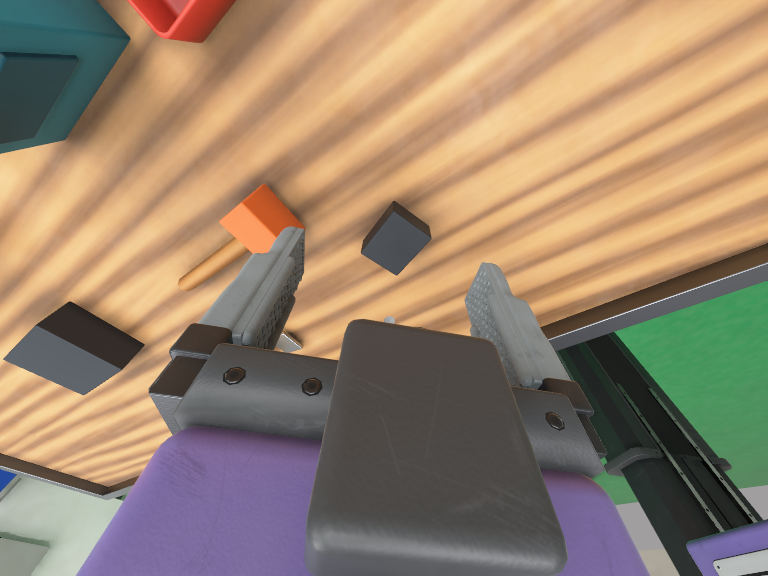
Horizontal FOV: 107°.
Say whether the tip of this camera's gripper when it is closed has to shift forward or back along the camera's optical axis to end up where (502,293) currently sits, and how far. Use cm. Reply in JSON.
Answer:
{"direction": "back", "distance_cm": 2.6}

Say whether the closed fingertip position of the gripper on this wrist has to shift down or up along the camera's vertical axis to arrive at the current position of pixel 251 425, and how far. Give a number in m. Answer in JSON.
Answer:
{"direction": "down", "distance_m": 0.040}

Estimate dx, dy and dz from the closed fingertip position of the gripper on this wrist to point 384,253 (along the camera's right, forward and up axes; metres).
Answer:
(-0.003, 0.144, 0.025)

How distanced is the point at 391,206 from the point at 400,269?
6.8 cm

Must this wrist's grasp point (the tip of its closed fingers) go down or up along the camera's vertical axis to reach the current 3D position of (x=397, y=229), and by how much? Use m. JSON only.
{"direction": "up", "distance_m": 0.047}

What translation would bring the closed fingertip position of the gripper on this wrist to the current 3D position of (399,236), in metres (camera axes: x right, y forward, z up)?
(0.012, 0.131, 0.041)

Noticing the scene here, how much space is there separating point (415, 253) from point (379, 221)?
0.168 feet

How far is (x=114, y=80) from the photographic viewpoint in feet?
0.79

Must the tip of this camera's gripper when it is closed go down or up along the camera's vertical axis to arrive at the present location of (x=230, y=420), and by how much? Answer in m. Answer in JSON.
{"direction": "down", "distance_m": 0.039}

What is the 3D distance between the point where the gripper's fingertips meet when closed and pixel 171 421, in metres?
0.11

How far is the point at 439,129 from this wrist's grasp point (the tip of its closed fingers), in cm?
17.0

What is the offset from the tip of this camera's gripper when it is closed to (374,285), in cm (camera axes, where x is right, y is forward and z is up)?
(-1.6, 20.8, -0.8)

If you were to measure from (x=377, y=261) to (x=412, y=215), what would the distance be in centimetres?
6.1

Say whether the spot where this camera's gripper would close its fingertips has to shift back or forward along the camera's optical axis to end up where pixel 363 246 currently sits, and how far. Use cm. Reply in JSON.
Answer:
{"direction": "forward", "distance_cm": 14.7}

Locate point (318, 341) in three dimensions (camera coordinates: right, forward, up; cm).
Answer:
(-10.1, 43.5, -8.2)

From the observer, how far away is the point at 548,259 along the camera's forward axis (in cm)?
33.3

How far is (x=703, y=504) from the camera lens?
0.53 m

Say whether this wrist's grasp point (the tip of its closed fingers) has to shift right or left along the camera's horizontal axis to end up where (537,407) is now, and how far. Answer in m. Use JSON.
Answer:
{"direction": "right", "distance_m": 0.036}

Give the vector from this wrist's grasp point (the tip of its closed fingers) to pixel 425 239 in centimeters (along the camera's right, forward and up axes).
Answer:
(3.9, 13.2, 3.8)

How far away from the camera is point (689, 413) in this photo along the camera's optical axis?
1977mm
